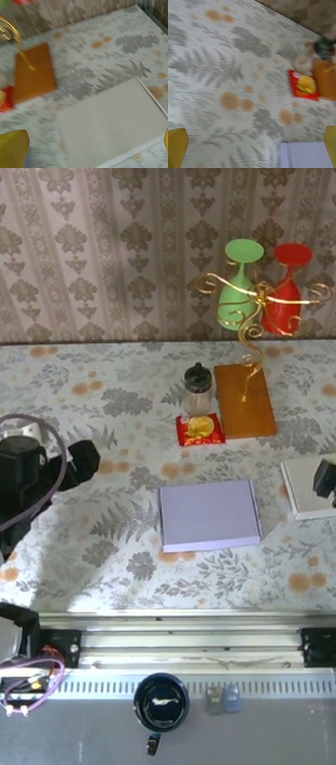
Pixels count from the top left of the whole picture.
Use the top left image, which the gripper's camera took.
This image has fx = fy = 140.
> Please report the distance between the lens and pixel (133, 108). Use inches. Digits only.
10.2
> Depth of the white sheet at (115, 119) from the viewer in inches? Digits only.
10.1
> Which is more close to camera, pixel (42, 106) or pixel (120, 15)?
pixel (42, 106)
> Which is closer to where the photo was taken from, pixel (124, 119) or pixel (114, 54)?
pixel (124, 119)
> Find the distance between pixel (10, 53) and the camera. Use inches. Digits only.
21.0
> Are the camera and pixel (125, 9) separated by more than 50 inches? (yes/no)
No
